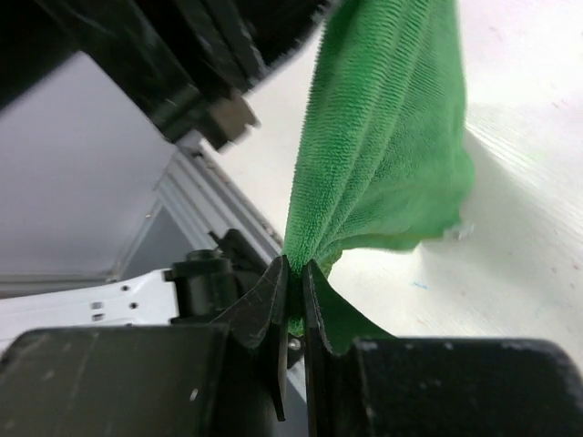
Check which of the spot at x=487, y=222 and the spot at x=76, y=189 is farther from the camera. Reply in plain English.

Of the spot at x=487, y=222 and the spot at x=76, y=189, the more distant from the viewpoint is the spot at x=76, y=189.

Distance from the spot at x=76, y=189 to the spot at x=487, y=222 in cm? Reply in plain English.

The straight-line distance between the spot at x=487, y=222 and the spot at x=76, y=189 is 55.6 cm.

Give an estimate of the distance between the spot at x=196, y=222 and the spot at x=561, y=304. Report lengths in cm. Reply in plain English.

The real-world distance between the spot at x=196, y=222 and the spot at x=561, y=304 is approximately 47.3 cm.

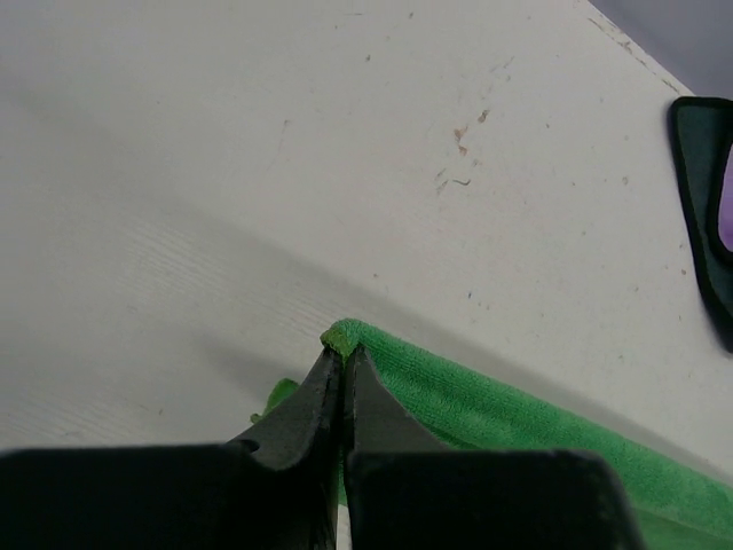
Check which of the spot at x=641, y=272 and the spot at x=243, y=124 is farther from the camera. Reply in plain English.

Of the spot at x=641, y=272 and the spot at x=243, y=124, the more distant from the viewpoint is the spot at x=641, y=272.

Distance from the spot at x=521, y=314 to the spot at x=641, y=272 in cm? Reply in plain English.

The straight-line distance between the spot at x=641, y=272 and the spot at x=521, y=314 is 14.7 cm.

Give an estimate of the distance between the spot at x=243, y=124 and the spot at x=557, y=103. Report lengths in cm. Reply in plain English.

The real-world distance between the spot at x=243, y=124 and the spot at x=557, y=103 is approximately 28.5 cm.

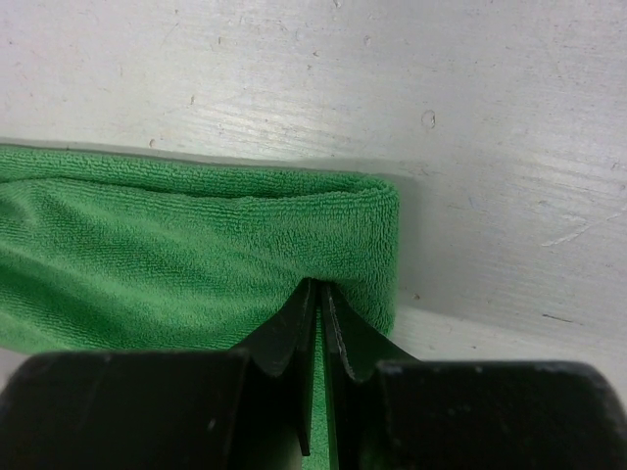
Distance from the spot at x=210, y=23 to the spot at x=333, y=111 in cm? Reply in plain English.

The straight-line distance between the spot at x=333, y=111 and the spot at x=210, y=23 is 4.5 cm.

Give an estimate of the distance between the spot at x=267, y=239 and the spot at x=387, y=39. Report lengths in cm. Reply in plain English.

The real-world distance between the spot at x=267, y=239 and the spot at x=387, y=39 is approximately 7.3 cm.

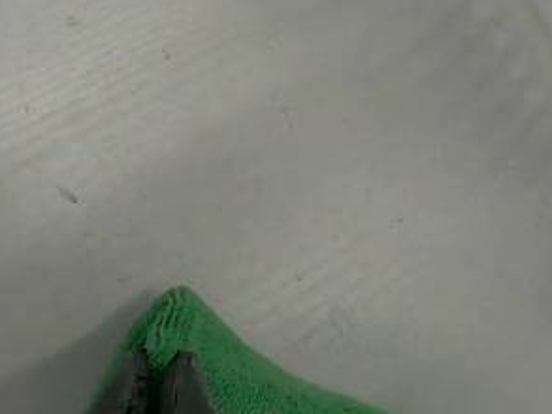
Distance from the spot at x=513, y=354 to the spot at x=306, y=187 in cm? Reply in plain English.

The straight-line distance between the spot at x=306, y=187 and the spot at x=513, y=354 is 8.7 cm.

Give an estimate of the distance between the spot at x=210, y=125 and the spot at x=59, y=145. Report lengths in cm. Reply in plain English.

The real-world distance between the spot at x=210, y=125 and the spot at x=59, y=145 is approximately 3.8 cm.

